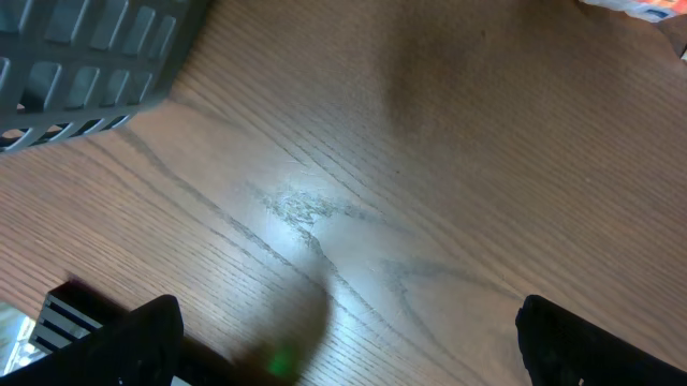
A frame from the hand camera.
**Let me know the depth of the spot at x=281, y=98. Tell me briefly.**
Somewhere near 9.9 inches.

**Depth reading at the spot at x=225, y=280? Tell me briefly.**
Somewhere near 11.4 inches.

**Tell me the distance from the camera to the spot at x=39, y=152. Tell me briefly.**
Looks like 11.1 inches.

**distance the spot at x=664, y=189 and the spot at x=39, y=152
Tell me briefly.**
18.7 inches or so.

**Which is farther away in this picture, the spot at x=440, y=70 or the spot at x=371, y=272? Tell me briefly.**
The spot at x=371, y=272, I'd say.

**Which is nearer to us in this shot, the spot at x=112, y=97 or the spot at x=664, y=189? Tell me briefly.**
Going with the spot at x=112, y=97.

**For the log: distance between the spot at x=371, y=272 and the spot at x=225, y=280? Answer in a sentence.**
It's about 4.8 inches.

